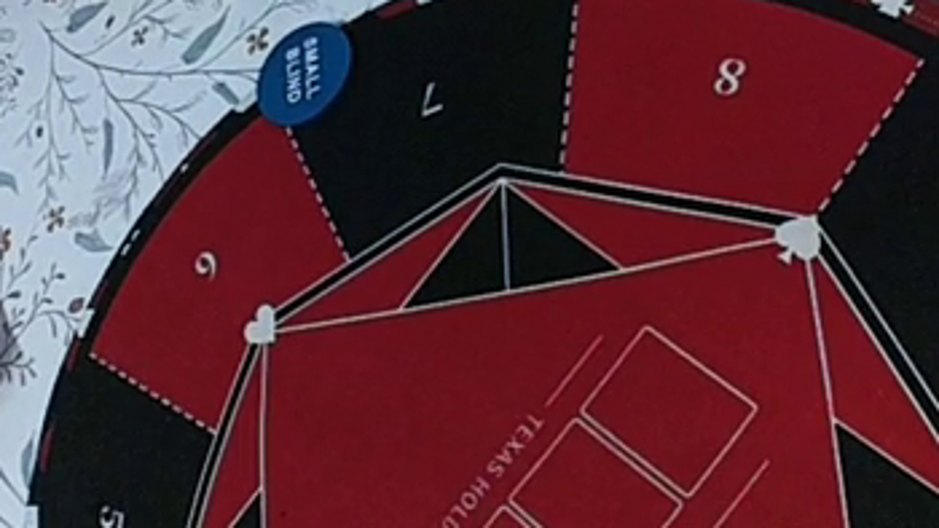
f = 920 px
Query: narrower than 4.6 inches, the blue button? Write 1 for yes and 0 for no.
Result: 1
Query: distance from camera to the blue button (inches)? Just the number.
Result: 14.9
